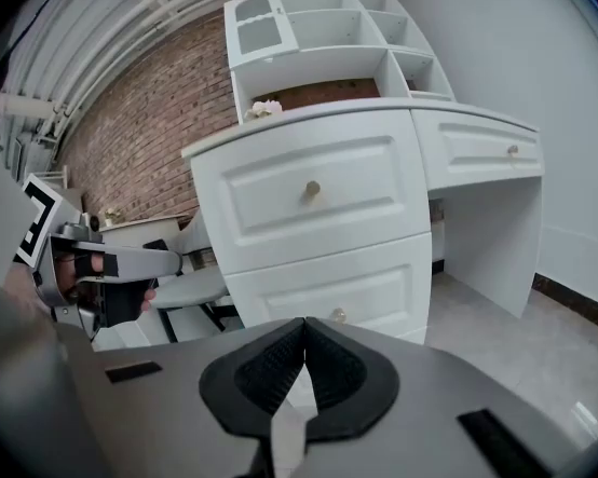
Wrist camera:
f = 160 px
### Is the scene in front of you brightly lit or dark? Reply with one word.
Bright

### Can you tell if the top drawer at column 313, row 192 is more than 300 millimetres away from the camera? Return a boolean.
false

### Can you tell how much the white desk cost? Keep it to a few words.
No, its price isn't visible.

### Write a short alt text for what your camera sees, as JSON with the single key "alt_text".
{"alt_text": "Wide-angle view past a gripper's black fingertips of a white desk with drawers and shelves, near a brick-patterned wall."}

